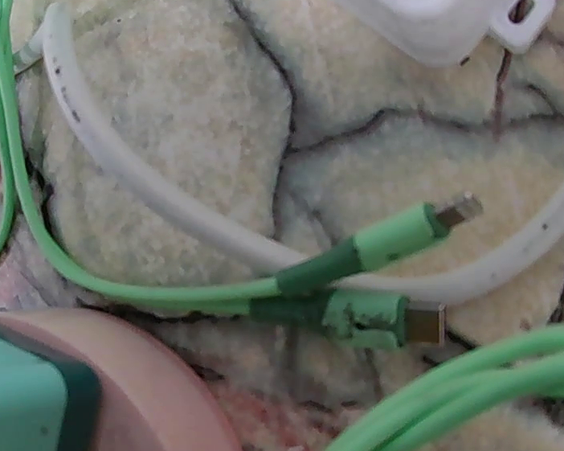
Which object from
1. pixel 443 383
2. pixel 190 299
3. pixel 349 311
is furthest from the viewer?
pixel 190 299

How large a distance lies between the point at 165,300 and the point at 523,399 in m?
0.082

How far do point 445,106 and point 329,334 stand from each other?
0.050 m

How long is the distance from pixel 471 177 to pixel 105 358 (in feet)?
0.248

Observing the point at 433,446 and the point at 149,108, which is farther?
the point at 149,108

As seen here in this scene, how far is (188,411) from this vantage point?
0.090m

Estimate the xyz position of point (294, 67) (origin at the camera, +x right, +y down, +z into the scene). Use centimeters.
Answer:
(0.3, -3.4, 11.6)

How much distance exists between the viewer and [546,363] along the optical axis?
0.072 m

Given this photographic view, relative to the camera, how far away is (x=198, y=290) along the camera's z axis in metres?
0.119

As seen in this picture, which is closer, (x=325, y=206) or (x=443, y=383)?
(x=443, y=383)

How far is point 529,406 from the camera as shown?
91 millimetres

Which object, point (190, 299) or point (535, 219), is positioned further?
point (190, 299)

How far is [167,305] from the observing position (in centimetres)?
12.3

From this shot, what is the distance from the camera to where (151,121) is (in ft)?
0.428

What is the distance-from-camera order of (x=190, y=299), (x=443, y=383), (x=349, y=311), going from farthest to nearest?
(x=190, y=299), (x=349, y=311), (x=443, y=383)

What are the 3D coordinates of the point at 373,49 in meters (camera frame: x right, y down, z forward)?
(0.020, -0.037, 0.109)

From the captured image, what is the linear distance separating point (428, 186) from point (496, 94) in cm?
2.3

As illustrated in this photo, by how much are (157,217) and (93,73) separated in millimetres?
48

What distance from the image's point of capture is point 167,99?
0.423ft

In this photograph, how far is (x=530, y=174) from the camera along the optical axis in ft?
0.310

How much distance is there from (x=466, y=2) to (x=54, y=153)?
118 mm

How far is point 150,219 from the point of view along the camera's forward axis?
128 mm

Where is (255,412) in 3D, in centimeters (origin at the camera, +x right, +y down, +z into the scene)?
(-0.5, 4.1, 11.4)
